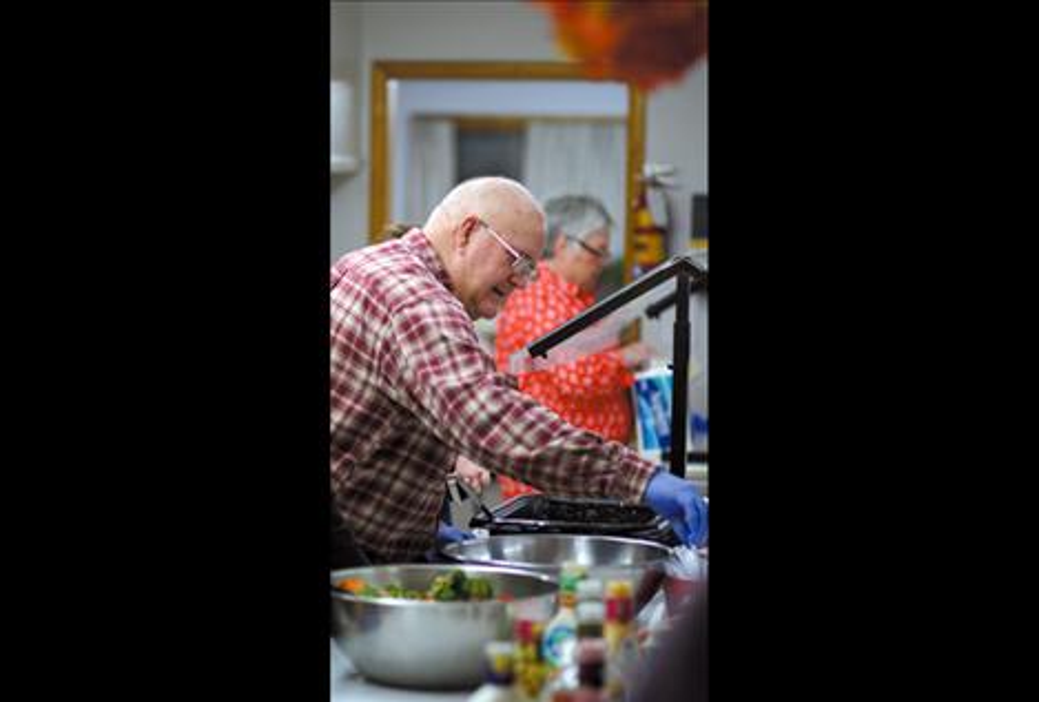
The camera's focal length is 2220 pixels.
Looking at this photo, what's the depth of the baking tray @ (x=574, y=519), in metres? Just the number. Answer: 4.25
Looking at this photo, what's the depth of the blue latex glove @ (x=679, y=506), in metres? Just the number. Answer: 3.60
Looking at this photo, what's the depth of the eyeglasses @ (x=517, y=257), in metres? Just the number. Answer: 3.98
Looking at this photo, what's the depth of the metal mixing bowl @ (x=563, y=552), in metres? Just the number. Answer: 3.95
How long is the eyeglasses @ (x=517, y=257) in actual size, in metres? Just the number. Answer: 0.14
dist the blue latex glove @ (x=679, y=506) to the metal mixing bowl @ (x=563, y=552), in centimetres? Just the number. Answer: 40
